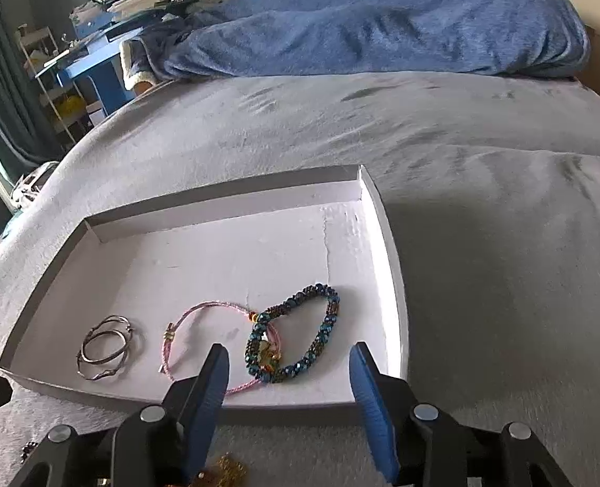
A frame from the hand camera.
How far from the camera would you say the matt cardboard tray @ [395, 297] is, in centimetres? Around 16.0 centimetres.
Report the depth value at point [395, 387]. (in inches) 3.4 inches from the camera.
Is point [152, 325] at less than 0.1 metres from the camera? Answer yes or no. No
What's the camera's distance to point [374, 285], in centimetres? Somewhere near 20.7 centimetres.
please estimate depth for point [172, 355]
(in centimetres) I'd estimate 19.2 centimetres.
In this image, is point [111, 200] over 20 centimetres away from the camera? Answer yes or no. Yes
